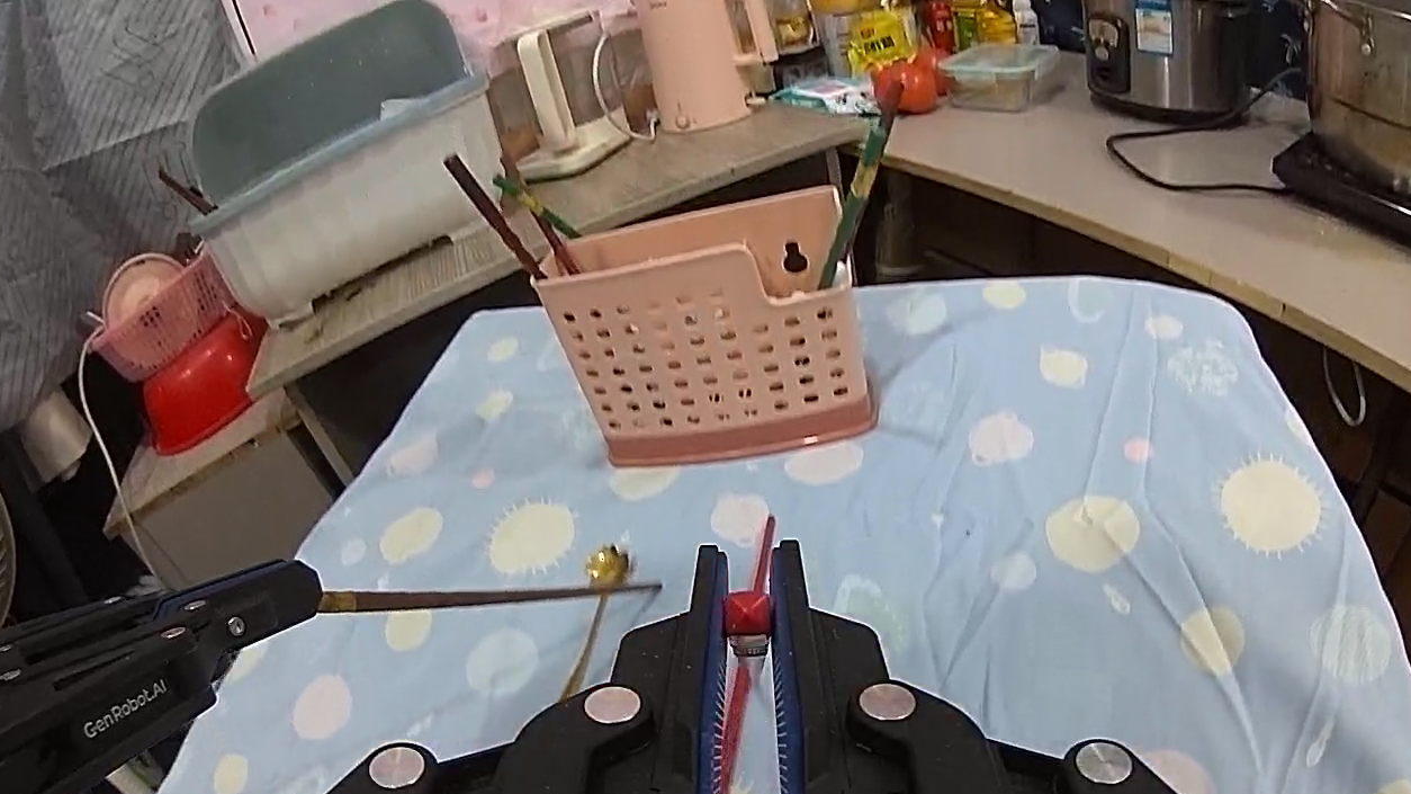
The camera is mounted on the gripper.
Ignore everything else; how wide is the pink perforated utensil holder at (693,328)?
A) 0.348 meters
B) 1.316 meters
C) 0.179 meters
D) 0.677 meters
C)
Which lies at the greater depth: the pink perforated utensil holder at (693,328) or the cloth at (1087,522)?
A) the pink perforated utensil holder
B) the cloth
A)
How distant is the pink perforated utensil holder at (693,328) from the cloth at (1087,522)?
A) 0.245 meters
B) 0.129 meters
A)
